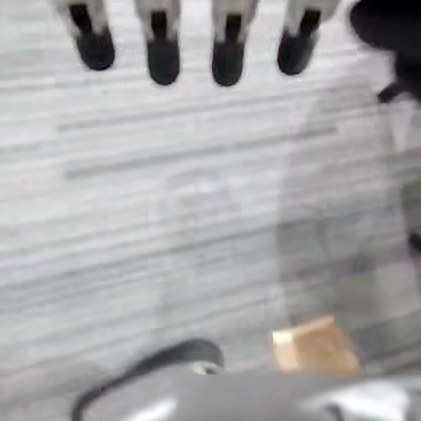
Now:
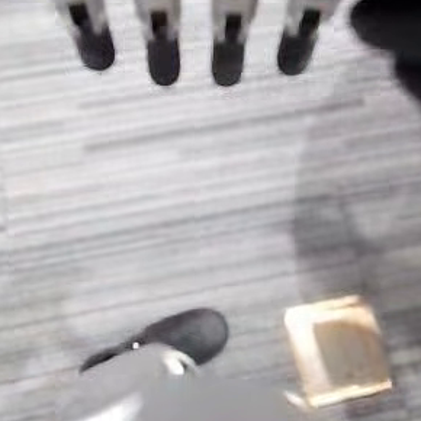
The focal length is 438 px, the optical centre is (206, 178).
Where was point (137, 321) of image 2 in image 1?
[129, 358]
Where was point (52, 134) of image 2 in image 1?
[28, 159]
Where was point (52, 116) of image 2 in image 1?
[27, 139]
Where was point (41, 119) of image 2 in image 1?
[13, 142]
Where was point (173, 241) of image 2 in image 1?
[164, 272]
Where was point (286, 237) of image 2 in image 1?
[272, 261]
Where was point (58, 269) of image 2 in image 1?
[43, 308]
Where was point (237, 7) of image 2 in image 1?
on the gripper
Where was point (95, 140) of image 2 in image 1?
[76, 166]
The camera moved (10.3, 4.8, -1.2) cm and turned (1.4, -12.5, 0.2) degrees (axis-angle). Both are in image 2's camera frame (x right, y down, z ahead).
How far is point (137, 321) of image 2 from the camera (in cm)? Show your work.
Same point in image 1: (129, 358)
Lens distortion: small
With the camera's turn undone = (129, 358) rotated by (-1.4, 12.5, -0.2) degrees = (226, 368)
Disparity in x = 226 - 137 = 89 px
Pixels from centre = 226 - 206 = 20 px
Depth = (focal length * move right - pixels from centre * move ahead) / disparity = (438 * 10.3 - 20 * (-1.2)) / 89 = (4511.4 - (-24)) / 89 = 4535.4 / 89 = 51.0 cm
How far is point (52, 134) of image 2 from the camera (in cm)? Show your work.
Same point in image 1: (28, 159)
Lens distortion: small
With the camera's turn undone = (28, 159) rotated by (-1.4, 12.5, -0.2) degrees = (132, 171)
Disparity in x = 132 - 52 = 80 px
Pixels from centre = 132 - 206 = -74 px
Depth = (focal length * move right - pixels from centre * move ahead) / disparity = (438 * 10.3 - (-74) * (-1.2)) / 80 = (4511.4 - 88.8) / 80 = 4422.6 / 80 = 55.3 cm
